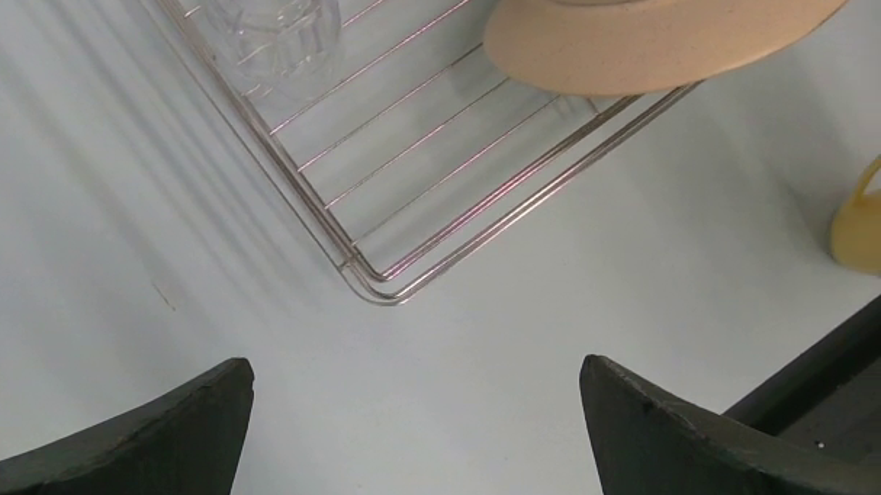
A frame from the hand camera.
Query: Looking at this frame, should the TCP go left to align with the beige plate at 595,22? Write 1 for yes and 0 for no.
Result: 0
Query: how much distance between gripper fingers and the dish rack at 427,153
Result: 278 millimetres
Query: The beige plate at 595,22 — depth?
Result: 280 millimetres
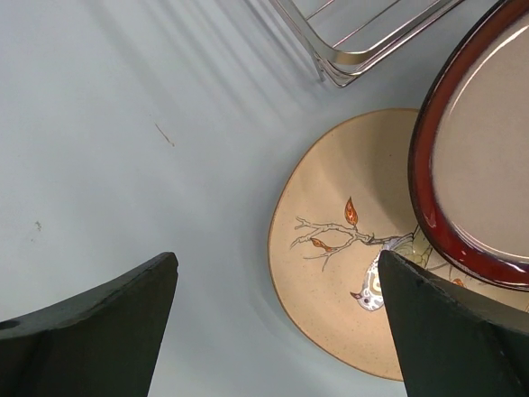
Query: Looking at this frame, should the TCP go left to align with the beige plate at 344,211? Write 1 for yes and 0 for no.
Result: 0
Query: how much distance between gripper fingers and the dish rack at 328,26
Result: 229 millimetres
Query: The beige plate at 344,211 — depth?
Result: 282 millimetres
